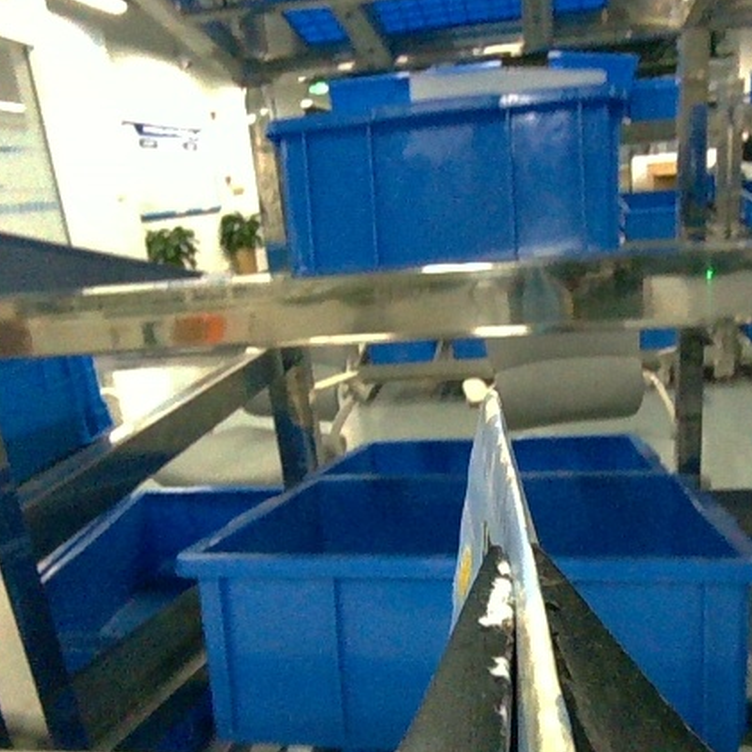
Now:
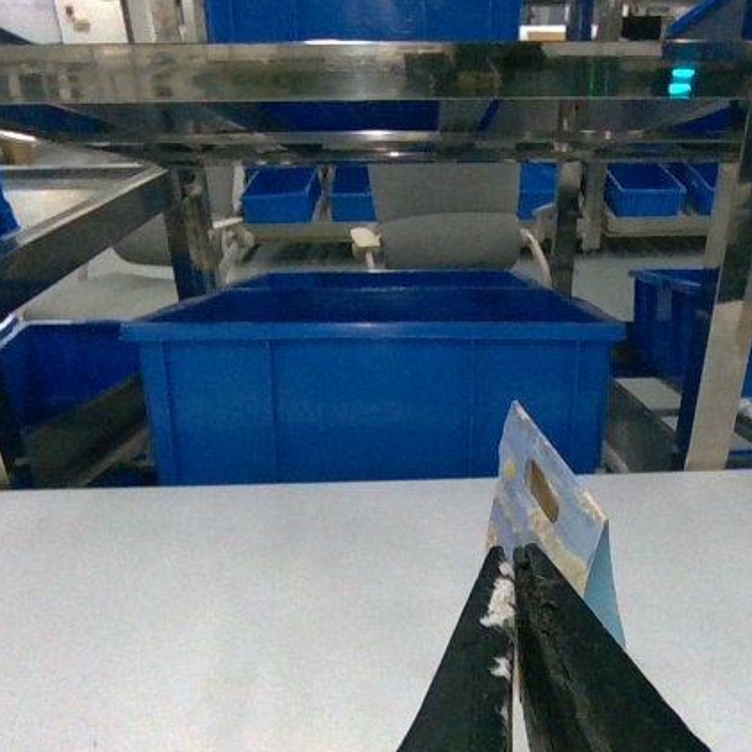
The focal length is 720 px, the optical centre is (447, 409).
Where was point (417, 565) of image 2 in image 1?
out of view
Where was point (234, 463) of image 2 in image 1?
[296, 713]
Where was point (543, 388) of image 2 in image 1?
[664, 634]
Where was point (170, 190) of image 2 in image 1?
[273, 367]
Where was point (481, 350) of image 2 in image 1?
[582, 589]
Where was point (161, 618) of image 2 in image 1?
out of view
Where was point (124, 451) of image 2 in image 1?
[198, 665]
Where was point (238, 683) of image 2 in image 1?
out of view
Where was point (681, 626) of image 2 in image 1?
out of view
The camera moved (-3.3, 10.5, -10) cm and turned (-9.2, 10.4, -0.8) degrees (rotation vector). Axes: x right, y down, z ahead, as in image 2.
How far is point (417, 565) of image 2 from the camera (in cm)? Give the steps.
Match in image 1: out of view, so can't triangulate
Depth by eye ≈ 54.5 cm
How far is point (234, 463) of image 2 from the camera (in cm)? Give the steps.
Match in image 1: (296, 713)
Lens distortion: small
Corrected for the turn = (296, 713) rotated by (9.2, -10.4, 0.8) degrees = (161, 594)
Disparity in y = 594 - 463 = 131 px
Pixels from centre = 594 - 409 = 185 px
Depth = (focal length * move down - pixels from centre * move ahead) / disparity = (720 * 10.5 - 185 * (-10)) / 131 = (7560 - (-1850)) / 131 = 9410 / 131 = 71.8 cm
